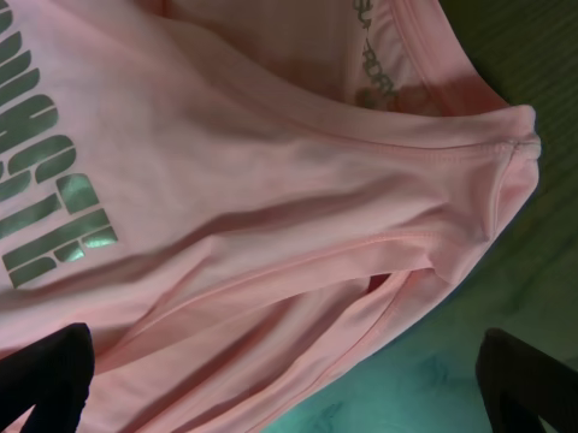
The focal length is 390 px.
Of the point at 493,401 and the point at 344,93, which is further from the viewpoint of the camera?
the point at 344,93

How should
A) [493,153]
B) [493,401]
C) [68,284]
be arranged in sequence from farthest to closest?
[68,284]
[493,153]
[493,401]

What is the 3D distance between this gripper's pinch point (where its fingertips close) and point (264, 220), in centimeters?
10.8

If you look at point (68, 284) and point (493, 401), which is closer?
point (493, 401)

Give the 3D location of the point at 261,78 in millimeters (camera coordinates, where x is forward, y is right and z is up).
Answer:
(190, -13, 67)

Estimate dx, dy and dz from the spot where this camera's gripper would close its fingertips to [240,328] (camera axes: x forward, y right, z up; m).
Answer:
(0.110, -0.024, -0.024)

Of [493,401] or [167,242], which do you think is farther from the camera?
[167,242]

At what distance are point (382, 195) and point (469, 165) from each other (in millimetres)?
42

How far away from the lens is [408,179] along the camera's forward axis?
19.4 cm

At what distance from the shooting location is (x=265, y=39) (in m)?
0.194

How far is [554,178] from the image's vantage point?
198 mm

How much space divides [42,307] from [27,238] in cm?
3.7

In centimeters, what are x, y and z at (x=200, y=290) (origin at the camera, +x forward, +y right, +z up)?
(20.1, -4.5, -3.8)

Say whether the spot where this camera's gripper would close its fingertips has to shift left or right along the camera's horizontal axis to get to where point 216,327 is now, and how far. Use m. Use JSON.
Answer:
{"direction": "left", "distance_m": 0.037}

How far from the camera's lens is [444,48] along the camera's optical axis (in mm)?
188

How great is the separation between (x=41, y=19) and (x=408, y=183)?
0.202 m

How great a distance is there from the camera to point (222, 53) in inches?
7.45

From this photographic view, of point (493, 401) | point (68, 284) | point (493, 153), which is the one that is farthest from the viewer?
point (68, 284)

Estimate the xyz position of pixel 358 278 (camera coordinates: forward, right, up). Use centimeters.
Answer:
(20.0, 3.5, -3.2)

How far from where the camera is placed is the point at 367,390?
21.0cm

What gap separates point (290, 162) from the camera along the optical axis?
196 millimetres

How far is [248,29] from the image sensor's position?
0.194 meters

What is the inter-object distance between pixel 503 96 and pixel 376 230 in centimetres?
9.2

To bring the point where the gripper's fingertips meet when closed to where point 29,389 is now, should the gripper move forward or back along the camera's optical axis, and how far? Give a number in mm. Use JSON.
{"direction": "back", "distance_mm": 23}

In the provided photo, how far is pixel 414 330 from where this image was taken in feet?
0.676

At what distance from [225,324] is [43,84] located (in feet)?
0.506
